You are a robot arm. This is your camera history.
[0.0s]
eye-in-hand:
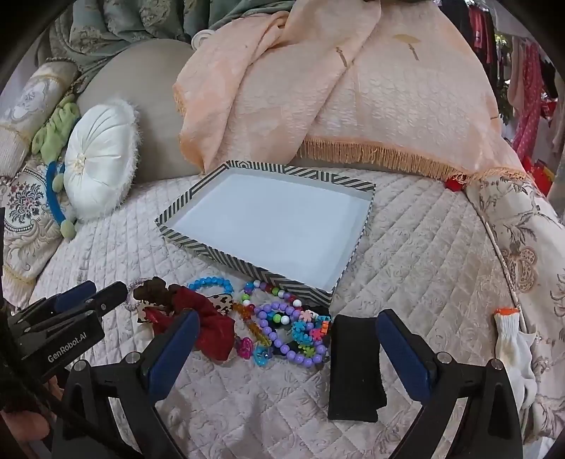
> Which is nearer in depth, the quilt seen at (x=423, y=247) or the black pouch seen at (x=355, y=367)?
The black pouch
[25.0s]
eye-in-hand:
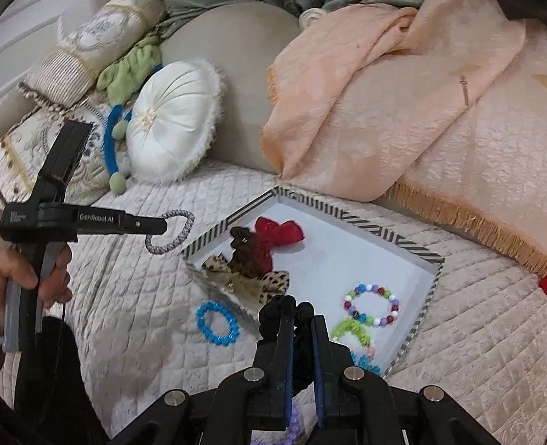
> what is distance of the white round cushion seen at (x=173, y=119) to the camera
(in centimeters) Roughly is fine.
59 cm
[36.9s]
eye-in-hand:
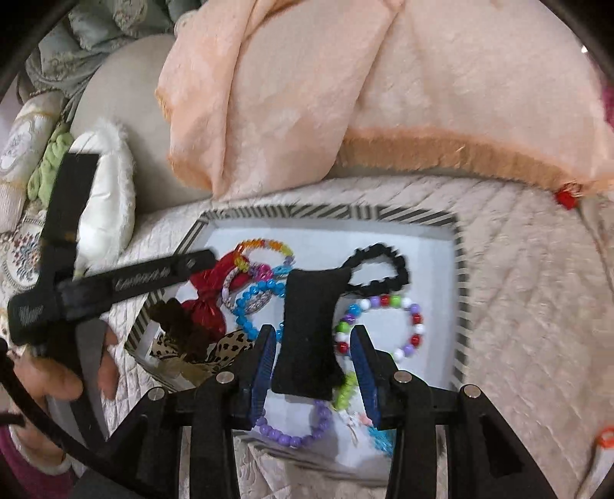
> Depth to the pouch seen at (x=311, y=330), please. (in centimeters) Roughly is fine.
17 cm
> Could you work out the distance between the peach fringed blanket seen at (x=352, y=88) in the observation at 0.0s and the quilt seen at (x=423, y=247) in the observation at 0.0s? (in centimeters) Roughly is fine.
32 cm
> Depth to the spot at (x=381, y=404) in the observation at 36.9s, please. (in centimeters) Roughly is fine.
7 cm
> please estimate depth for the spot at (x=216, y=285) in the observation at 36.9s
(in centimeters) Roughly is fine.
24 cm
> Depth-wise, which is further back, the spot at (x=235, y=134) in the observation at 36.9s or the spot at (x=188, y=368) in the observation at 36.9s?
The spot at (x=235, y=134) in the observation at 36.9s
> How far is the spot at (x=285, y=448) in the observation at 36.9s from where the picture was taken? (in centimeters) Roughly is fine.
14 cm
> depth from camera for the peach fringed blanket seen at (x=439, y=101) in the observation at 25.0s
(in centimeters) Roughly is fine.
31 cm
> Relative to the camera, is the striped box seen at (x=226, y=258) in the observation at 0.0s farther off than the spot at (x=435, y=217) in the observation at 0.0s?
Nope
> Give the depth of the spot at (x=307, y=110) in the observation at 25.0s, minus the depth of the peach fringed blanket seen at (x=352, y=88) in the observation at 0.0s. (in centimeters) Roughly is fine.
14 cm
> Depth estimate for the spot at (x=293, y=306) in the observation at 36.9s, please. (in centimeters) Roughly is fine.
18 cm
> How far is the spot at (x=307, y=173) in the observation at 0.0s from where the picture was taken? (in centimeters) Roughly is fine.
39 cm
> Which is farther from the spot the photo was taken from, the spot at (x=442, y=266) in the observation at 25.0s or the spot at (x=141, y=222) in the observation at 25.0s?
The spot at (x=442, y=266) in the observation at 25.0s
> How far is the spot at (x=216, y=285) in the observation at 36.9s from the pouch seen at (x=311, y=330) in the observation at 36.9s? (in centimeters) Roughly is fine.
13 cm
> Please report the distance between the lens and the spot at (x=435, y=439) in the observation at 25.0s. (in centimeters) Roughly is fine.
3 cm
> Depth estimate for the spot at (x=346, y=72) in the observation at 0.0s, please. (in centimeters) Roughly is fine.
31 cm
